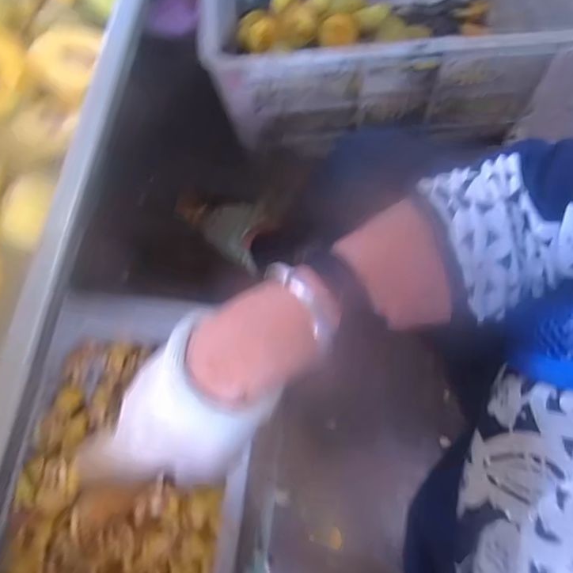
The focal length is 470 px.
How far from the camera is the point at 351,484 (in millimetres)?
702

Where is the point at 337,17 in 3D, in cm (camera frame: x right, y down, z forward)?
(8.4, -44.9, 70.9)

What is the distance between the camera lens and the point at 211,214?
0.743 m

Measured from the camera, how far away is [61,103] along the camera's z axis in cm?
38.8

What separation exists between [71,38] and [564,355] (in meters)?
0.453

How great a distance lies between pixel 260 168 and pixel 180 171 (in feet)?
0.478

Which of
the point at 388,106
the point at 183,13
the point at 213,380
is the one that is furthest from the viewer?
the point at 183,13

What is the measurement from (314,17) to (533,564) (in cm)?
74.8

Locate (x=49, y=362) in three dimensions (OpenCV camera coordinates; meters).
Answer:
(-0.334, 0.098, 0.734)

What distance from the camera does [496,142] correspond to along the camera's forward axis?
2.500 ft

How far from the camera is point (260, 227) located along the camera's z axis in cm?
73.5

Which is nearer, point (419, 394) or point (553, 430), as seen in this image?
point (553, 430)

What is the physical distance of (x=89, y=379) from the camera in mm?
752

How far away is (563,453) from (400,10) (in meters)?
0.859

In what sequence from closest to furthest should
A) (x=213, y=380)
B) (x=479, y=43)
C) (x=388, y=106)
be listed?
(x=213, y=380), (x=479, y=43), (x=388, y=106)

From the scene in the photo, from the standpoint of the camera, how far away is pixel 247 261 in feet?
2.355

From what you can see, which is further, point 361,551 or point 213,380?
point 361,551

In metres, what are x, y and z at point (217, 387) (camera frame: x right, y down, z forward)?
(-0.033, 0.048, 0.252)

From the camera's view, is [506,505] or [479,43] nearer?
[506,505]

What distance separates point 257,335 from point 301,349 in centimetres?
2.5

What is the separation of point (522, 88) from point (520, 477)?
1.913 ft

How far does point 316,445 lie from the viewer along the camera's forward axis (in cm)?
71.8

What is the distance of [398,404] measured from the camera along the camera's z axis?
708mm
